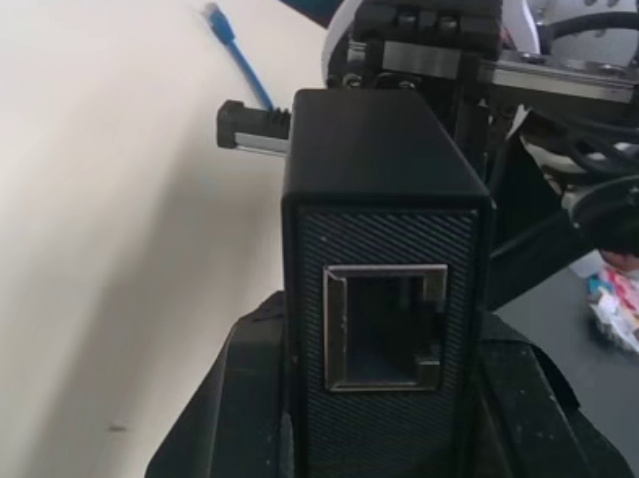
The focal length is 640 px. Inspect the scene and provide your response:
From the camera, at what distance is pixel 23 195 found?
0.249 metres

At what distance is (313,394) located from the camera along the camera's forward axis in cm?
7.1

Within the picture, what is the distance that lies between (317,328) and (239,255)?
230mm

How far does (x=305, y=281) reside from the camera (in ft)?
0.223

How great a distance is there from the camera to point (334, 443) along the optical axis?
73mm

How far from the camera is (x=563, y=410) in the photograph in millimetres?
69

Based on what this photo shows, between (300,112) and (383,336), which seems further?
(300,112)

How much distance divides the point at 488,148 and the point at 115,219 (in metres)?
0.164

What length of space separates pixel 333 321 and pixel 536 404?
2.4 centimetres

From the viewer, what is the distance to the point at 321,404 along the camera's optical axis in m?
0.071

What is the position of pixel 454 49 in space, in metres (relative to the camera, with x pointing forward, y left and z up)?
(0.152, -0.032, 0.044)

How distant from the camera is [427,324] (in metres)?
0.069

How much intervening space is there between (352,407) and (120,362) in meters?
0.168

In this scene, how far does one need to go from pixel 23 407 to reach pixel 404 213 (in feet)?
0.547

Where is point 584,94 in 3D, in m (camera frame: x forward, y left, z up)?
(0.160, -0.065, 0.036)

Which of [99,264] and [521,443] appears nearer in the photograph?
[521,443]

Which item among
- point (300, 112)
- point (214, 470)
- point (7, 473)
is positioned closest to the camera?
point (214, 470)

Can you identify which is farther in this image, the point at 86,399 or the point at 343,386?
the point at 86,399

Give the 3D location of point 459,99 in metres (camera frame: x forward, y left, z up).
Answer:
(0.158, -0.034, 0.034)

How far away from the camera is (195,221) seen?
0.972 ft

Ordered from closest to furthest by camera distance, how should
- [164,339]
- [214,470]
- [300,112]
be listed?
[214,470]
[300,112]
[164,339]

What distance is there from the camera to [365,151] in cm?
7.9
